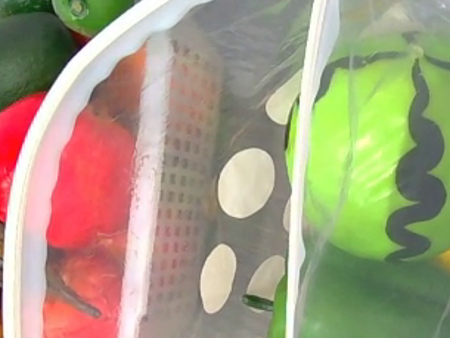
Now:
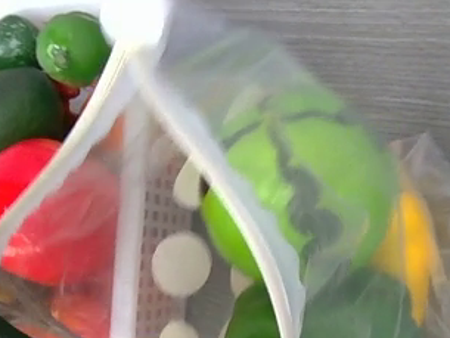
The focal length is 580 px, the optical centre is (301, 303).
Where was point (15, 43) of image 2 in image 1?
out of view
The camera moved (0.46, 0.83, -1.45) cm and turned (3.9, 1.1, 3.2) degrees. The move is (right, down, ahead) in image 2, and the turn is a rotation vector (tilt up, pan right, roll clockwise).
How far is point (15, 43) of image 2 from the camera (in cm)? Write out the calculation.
Same point in image 1: out of view, so can't triangulate
Depth by eye ≈ 33.7 cm
